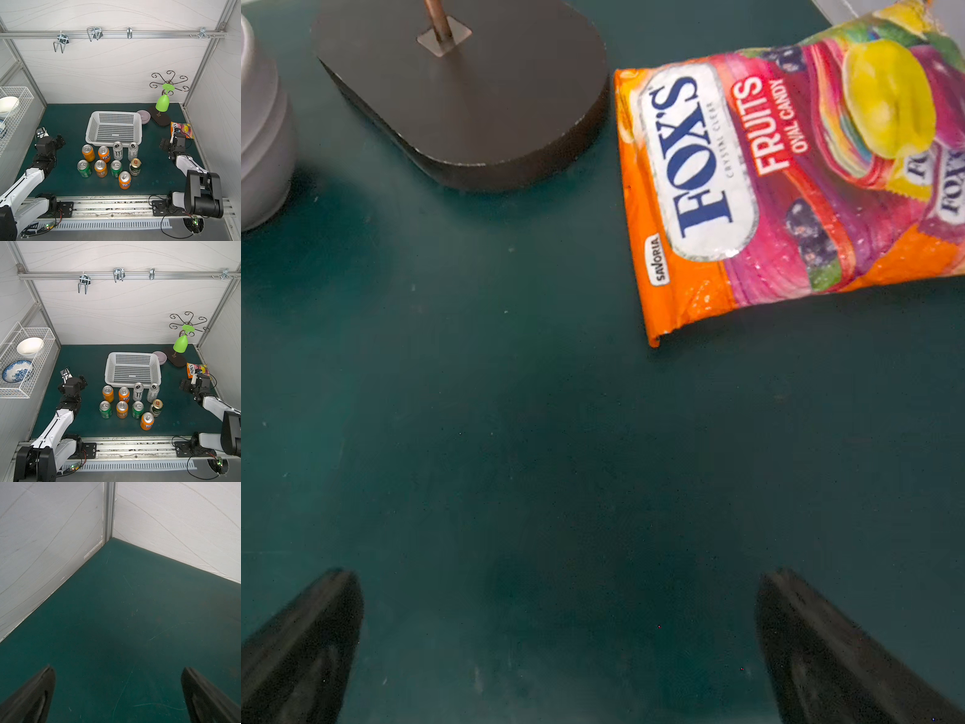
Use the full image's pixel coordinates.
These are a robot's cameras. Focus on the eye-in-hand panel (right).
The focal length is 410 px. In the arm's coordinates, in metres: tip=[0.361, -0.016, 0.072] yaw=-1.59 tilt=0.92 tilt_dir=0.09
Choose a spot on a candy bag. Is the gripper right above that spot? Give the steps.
Candy bag: pixel (841, 172)
Spot straight below the gripper: (574, 588)
Offset right in the image ≈ 0.111 m
Offset up in the image ≈ 0.139 m
Image right, in the arm's axes = (cos(yaw), sin(yaw)) = (cos(-1.59), sin(-1.59)) = (-0.019, -1.000)
Image up, in the arm's axes = (-sin(yaw), cos(yaw)) = (1.000, -0.019)
Move = offset right × image right + offset up × image up = 0.111 × (-0.019, -1.000) + 0.139 × (1.000, -0.019) = (0.137, -0.114) m
Goal = tip + move = (0.361, -0.016) + (0.137, -0.114) = (0.498, -0.130) m
Length of the move = √(0.137² + (-0.114)²) = 0.178 m
Lined up (within 0.02 m)? 0.178 ≥ 0.02, so no
